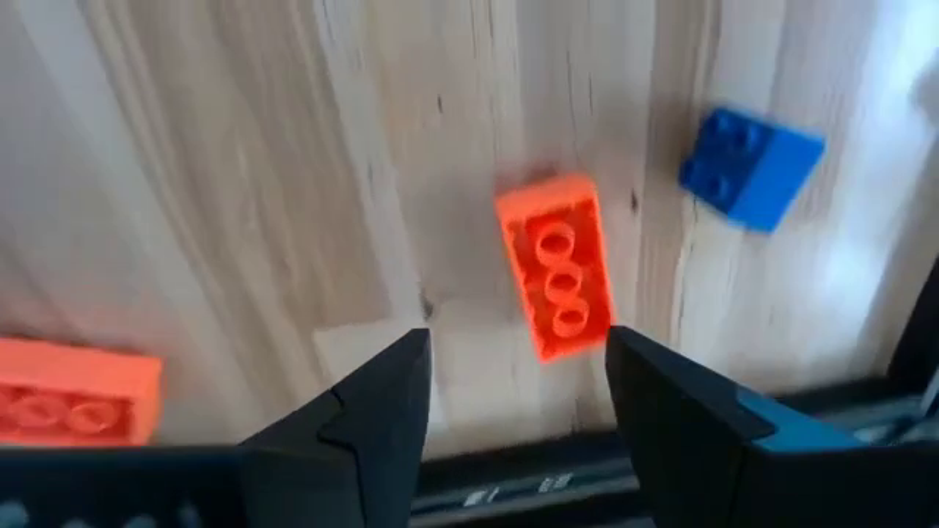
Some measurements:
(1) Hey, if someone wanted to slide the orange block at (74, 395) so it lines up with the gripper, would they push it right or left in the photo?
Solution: right
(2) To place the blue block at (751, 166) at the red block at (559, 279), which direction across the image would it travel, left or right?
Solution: left
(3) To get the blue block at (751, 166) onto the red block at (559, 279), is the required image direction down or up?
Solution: down
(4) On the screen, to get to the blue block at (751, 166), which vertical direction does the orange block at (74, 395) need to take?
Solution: up
